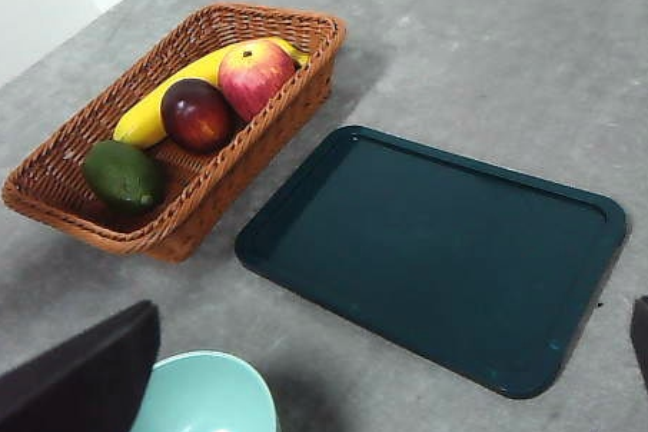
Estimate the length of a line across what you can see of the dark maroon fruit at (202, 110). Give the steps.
True size ~ 5.9 cm
Opposite edges: (168, 136), (222, 97)
Size in the image = sqrt((222 - 168)**2 + (136 - 97)**2) = 67 px
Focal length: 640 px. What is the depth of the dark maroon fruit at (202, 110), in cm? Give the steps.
Distance from the camera = focal length * true size / size in the image = 640 * 5.9 / 67 = 56.4 cm
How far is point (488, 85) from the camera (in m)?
0.60
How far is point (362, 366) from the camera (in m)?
0.42
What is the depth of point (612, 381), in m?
0.38
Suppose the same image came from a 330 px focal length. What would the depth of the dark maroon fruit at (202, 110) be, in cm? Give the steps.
Distance from the camera = focal length * true size / size in the image = 330 * 5.9 / 67 = 29.1 cm
